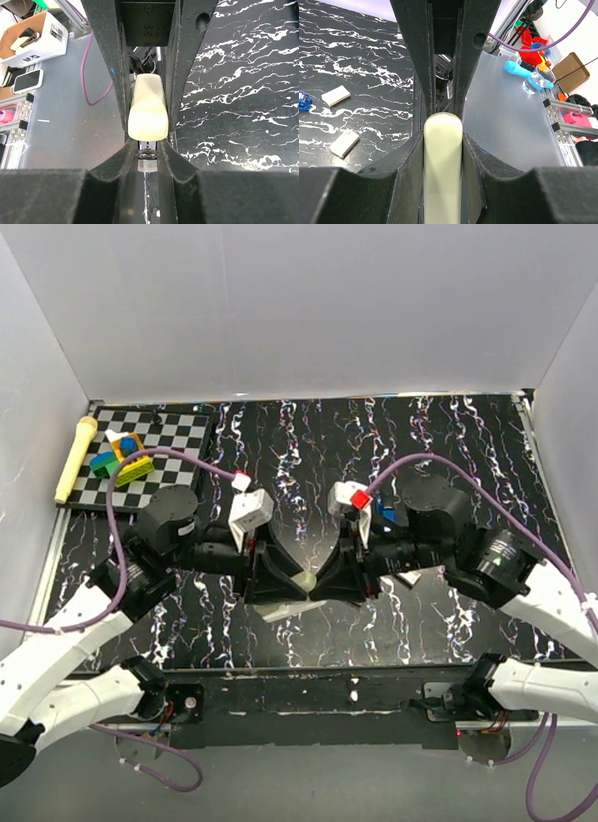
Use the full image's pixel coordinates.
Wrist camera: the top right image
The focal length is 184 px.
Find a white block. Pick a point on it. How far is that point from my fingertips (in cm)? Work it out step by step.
Where the fingertips would meet: at (442, 135), depth ≈ 14.9 cm
White block: at (336, 95), depth ≈ 43.1 cm
Forward = object depth - fingertip depth = 43.1 - 14.9 = 28.2 cm
Right of the fingertips ≈ -25.7 cm
Down from the fingertips ≈ -6.0 cm
Total distance = √(forward² + right² + down²) = √(28.2² + (-25.7)² + (-6.0)²) = 38.6 cm
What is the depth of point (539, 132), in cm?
64.4
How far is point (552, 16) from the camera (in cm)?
250.0
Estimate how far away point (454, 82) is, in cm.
13.1
